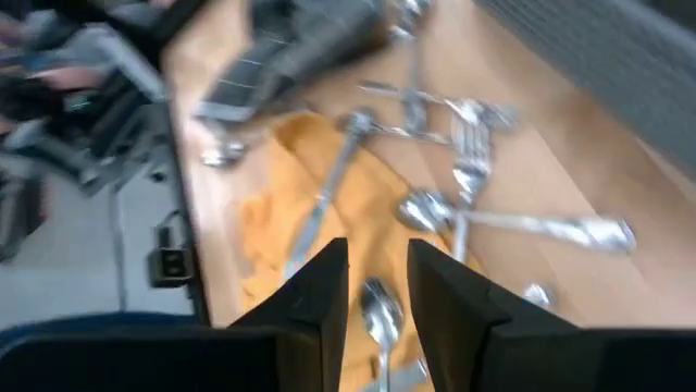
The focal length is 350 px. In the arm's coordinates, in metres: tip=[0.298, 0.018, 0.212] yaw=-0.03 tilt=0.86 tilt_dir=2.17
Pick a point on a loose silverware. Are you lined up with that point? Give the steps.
Loose silverware: pixel (468, 163)
Going straight down, the gripper lands at: (512, 284)
Error right in the image ≈ -0.023 m
Error up in the image ≈ 0.103 m
Image right, in the arm's axes = (cos(yaw), sin(yaw)) = (cos(-0.03), sin(-0.03)) = (1.000, -0.030)
Image up, in the arm's axes = (-sin(yaw), cos(yaw)) = (0.030, 1.000)
Move = error right * image right + error up * image up = -0.023 * (1.000, -0.030) + 0.103 * (0.030, 1.000) = (-0.020, 0.104) m
New position = tip + move = (0.298, 0.018) + (-0.020, 0.104) = (0.278, 0.122) m
Length of the move = sqrt((-0.020)^2 + 0.104^2) = 0.106 m
Lined up (within 0.02 m)? 0.106 >= 0.02, so no
